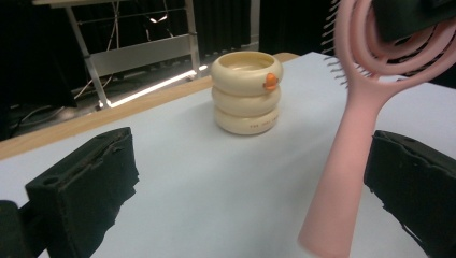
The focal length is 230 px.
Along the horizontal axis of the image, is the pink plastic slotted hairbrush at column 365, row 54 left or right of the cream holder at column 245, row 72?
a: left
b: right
b

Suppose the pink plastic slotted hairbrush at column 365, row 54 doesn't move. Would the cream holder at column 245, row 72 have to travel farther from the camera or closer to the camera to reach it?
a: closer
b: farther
a

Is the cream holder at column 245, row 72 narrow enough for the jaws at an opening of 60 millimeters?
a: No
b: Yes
a

